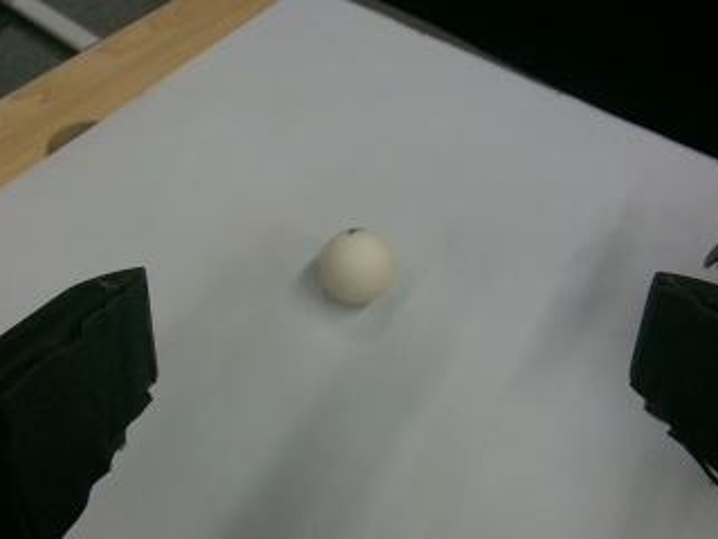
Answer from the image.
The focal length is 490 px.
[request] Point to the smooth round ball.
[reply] [355, 266]
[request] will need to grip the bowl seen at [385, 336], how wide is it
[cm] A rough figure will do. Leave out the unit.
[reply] Can't see any bowl.
